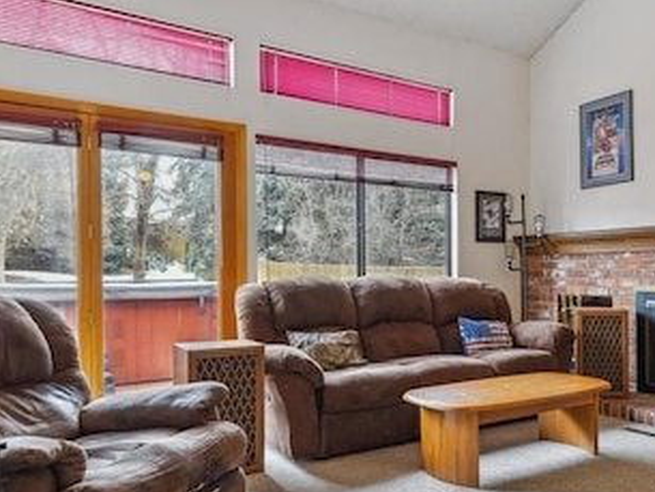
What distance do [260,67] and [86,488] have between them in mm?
3506

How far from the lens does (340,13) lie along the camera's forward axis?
511cm

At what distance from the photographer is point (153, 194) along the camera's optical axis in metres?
4.49

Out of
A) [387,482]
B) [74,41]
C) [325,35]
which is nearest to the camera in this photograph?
[387,482]

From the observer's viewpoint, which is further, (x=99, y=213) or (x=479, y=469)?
(x=99, y=213)

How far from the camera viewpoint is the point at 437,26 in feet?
17.9

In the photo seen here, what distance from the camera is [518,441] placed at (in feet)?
11.9

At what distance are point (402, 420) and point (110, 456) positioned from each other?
1.87 meters

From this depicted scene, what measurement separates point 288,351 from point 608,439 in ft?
6.31

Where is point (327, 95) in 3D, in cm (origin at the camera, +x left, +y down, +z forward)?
(-3, -111, 509)

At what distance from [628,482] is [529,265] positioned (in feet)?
10.4

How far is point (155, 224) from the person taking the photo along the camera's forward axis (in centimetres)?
447

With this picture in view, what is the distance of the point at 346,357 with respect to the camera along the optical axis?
4.04m

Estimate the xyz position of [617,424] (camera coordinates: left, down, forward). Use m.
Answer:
(-1.87, 1.15, 3.96)

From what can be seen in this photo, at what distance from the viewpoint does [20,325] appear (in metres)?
2.77

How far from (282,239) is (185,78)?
4.03 feet

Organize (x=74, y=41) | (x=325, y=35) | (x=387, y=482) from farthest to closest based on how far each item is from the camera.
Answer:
1. (x=325, y=35)
2. (x=74, y=41)
3. (x=387, y=482)

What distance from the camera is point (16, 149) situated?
4137mm

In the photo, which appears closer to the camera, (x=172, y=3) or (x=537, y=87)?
(x=172, y=3)

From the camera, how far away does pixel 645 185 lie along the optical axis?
4651 millimetres

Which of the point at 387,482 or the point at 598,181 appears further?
the point at 598,181

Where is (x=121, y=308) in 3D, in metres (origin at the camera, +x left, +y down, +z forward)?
(1.22, 0.39, 4.34)

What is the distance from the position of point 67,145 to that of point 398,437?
257 centimetres
